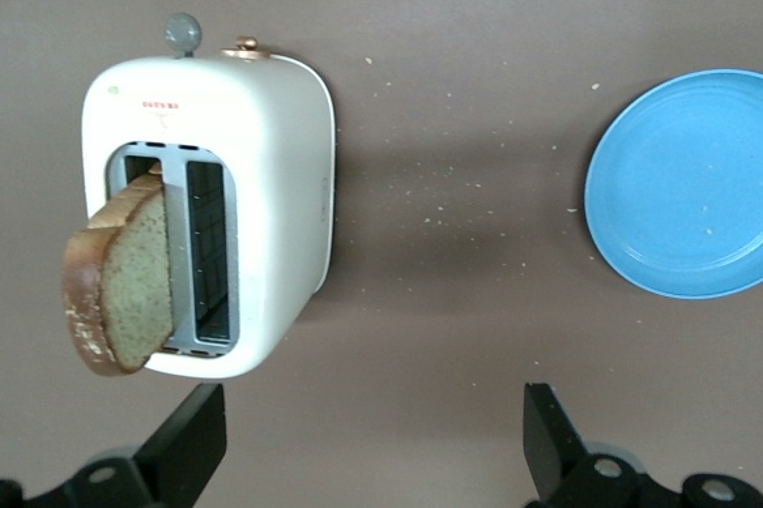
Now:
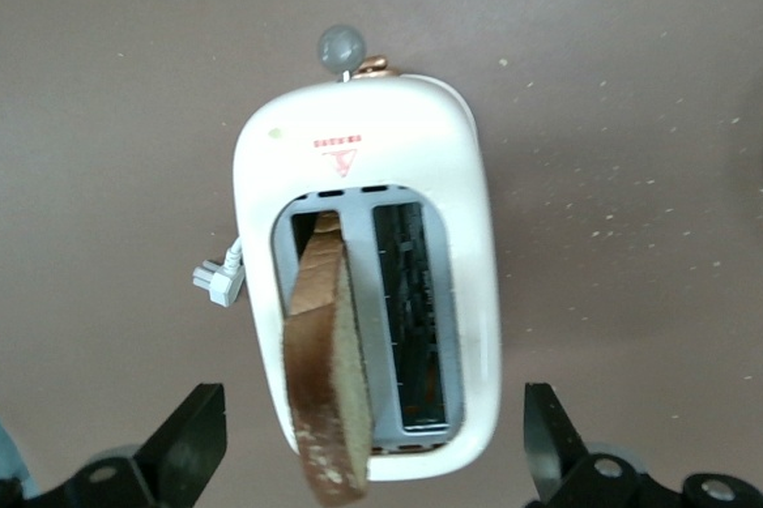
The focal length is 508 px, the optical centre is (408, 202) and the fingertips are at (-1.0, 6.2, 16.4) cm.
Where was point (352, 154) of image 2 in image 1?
[170, 117]
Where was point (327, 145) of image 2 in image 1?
[152, 107]
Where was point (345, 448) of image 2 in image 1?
[106, 330]
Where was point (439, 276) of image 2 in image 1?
[231, 224]
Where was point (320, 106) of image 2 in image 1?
[152, 75]
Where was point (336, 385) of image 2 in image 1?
[105, 284]
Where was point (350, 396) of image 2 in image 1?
[133, 298]
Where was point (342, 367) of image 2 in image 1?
[123, 274]
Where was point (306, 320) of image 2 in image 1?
[92, 233]
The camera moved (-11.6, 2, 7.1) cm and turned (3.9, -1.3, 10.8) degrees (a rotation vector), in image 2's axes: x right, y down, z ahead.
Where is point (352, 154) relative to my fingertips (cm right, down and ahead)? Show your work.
In image 1: (170, 117)
Lens distortion: small
With the camera's turn undone = (170, 117) rotated by (-3.9, 1.3, -10.8) degrees = (177, 197)
Shift in x = 177 - 352 = -175 px
Pixels from centre = 177 - 408 = -231 px
Depth = (focal length · move right - pixels from centre · move ahead) / shift = (508 · (-11.6) - (-231) · 7.1) / (-175) = (-5892.8 - (-1640.1)) / (-175) = -4252.7 / (-175) = 24.3 cm
Right of the camera = (x - centre x) · depth / focal length = (352 - 408) · 24.3 / 508 = -2.7 cm
Down from the camera = (y - centre y) · depth / focal length = (154 - 202) · 24.3 / 508 = -2.3 cm
Offset = (right, down, depth) - fingertips = (-2.7, -2.3, 24.3) - (-1.0, 6.2, 16.4) = (-1.7, -8.5, 7.9) cm
Is that point where the fingertips would close? no
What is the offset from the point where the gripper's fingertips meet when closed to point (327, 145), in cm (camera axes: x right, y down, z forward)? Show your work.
In image 1: (152, 107)
Lens distortion: small
With the camera's turn undone = (152, 107) rotated by (-3.9, 1.3, -10.8) degrees = (158, 191)
Shift in x = 158 - 327 = -169 px
Pixels from centre = 158 - 408 = -250 px
Depth = (focal length · move right - pixels from centre · move ahead) / shift = (508 · (-11.6) - (-250) · 7.1) / (-169) = (-5892.8 - (-1775)) / (-169) = -4117.8 / (-169) = 24.4 cm
Right of the camera = (x - centre x) · depth / focal length = (327 - 408) · 24.4 / 508 = -3.9 cm
Down from the camera = (y - centre y) · depth / focal length = (145 - 202) · 24.4 / 508 = -2.7 cm
Offset = (right, down, depth) - fingertips = (-3.9, -2.7, 24.4) - (-1.0, 6.2, 16.4) = (-2.9, -8.9, 8.0) cm
Is that point where the fingertips would close? no
